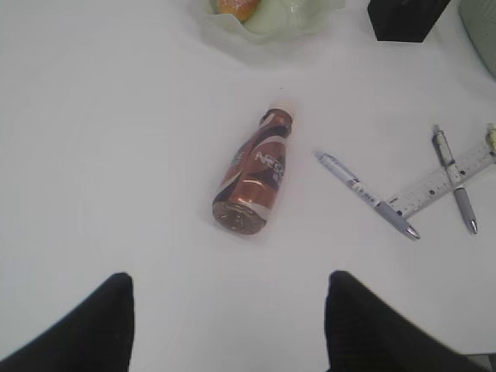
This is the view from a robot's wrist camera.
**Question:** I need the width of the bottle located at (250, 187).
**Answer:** I'd put it at 54 millimetres.

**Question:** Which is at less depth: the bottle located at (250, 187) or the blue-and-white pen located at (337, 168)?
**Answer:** The bottle is nearer the lens.

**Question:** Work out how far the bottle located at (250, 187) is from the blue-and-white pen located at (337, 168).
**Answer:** About 138 millimetres, straight-line.

